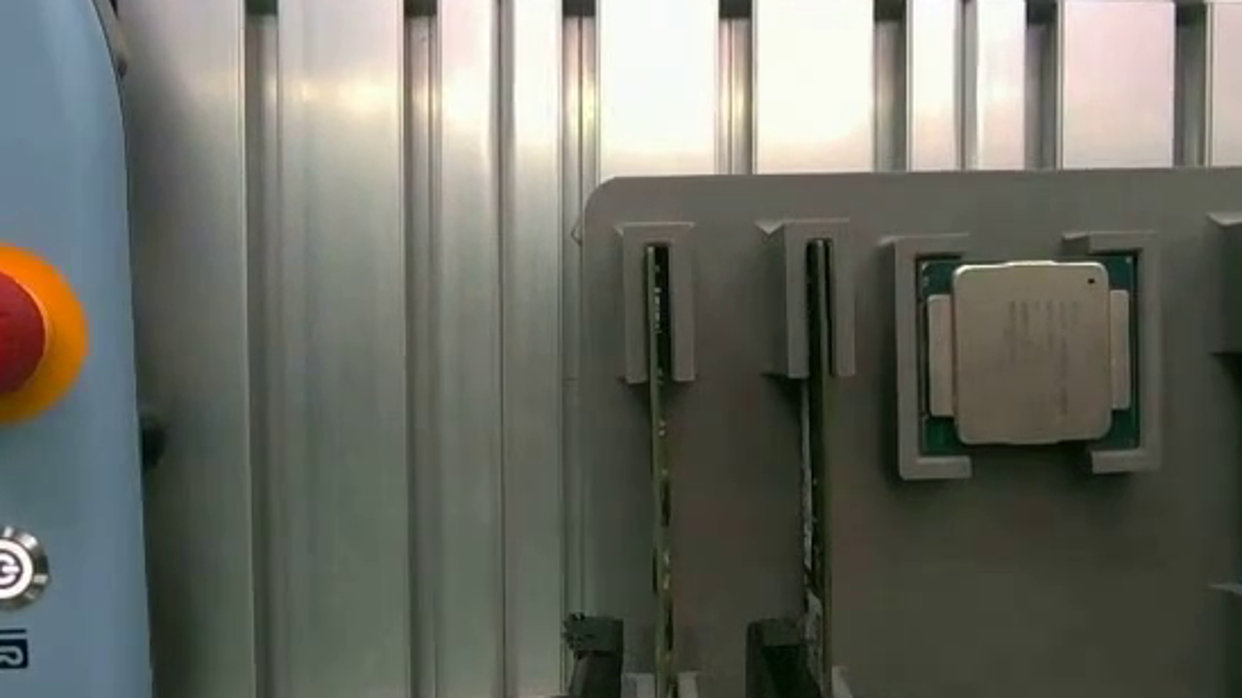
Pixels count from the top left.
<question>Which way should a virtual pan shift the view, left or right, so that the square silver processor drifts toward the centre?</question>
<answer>right</answer>
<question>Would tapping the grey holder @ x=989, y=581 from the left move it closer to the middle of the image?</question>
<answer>no</answer>
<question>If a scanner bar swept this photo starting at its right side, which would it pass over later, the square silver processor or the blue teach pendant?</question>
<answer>the blue teach pendant</answer>
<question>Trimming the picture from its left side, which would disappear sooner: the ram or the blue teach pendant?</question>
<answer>the blue teach pendant</answer>
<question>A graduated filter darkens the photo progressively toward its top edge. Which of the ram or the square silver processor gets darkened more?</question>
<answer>the square silver processor</answer>
